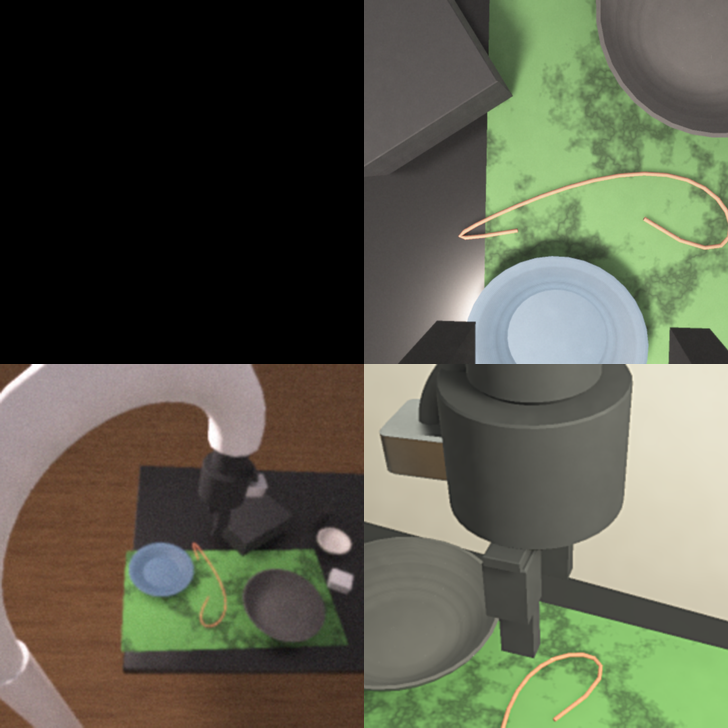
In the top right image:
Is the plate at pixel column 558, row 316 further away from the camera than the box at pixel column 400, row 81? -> yep
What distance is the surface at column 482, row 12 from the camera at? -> approx. 261mm
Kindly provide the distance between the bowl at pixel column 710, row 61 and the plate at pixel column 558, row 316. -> approx. 238mm
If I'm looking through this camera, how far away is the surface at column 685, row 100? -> approx. 239mm
